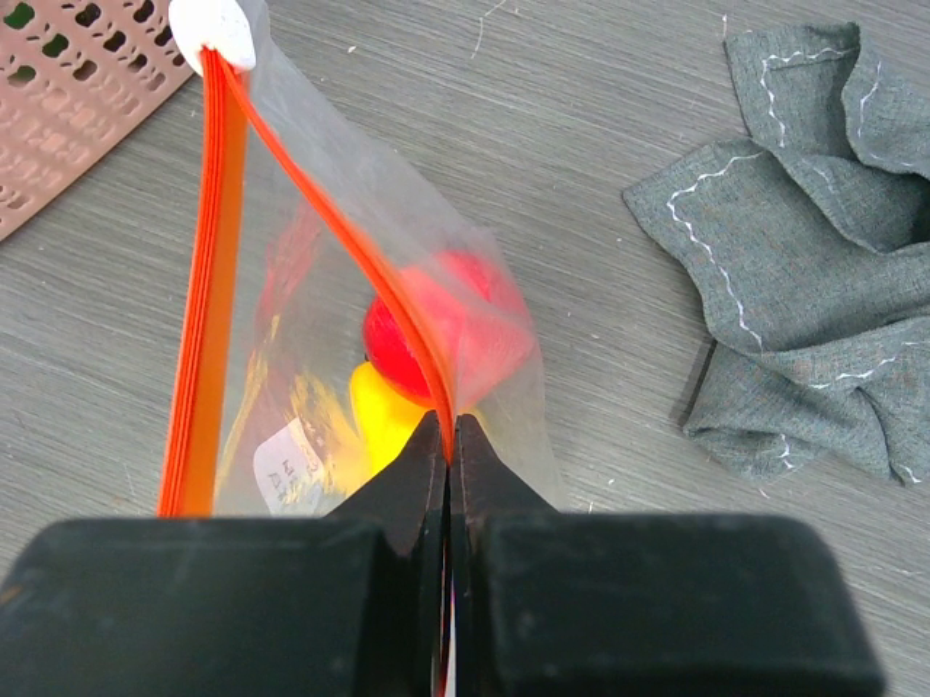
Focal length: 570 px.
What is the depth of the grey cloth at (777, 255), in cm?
36.8
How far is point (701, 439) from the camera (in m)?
0.341
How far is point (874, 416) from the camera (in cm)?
32.7
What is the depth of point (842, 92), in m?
0.344
